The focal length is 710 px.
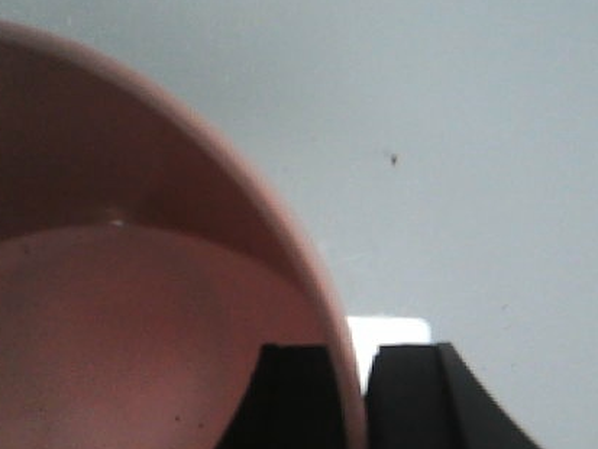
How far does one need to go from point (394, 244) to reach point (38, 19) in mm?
166

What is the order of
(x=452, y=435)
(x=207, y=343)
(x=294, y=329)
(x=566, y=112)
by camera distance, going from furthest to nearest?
(x=566, y=112) → (x=294, y=329) → (x=207, y=343) → (x=452, y=435)

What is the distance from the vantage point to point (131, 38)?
28.4 centimetres

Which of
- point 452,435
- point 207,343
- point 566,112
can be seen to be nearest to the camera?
point 452,435

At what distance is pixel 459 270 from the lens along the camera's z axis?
0.304m

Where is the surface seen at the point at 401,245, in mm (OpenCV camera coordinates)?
(44, 9, 300)

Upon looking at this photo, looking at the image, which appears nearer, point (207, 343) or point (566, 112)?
point (207, 343)

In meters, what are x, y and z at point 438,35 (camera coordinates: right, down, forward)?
(0.059, -0.080, 0.299)

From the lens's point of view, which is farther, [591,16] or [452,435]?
[591,16]

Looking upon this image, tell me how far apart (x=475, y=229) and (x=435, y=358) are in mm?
204

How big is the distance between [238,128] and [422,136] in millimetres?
77

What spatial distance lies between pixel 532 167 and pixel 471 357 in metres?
0.087

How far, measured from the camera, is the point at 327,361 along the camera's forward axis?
0.105m

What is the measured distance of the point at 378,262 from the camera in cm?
29.9

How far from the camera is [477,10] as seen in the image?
0.301 metres

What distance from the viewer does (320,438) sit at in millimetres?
89

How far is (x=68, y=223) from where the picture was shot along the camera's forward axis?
17.1cm

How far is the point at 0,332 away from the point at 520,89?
0.747ft

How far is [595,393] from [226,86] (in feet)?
0.685

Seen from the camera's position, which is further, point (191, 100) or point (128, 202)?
point (191, 100)

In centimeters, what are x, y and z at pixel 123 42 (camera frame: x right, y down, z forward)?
(-6.8, -7.1, 28.4)

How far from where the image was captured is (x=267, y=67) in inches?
11.44

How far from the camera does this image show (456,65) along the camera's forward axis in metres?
0.300
